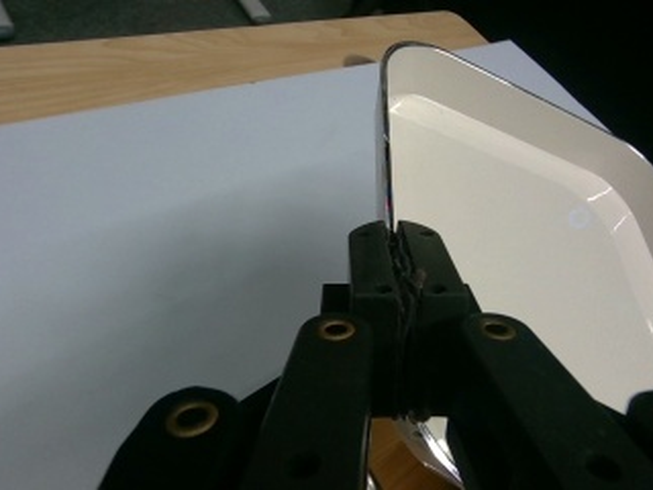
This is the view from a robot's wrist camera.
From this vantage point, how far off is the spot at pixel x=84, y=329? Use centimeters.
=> ~22.1 centimeters
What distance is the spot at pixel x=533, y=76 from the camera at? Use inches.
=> ~21.6 inches
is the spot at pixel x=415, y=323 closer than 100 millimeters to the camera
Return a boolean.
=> true
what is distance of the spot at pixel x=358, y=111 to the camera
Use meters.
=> ~0.387 meters
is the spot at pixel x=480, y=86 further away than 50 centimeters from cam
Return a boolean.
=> false
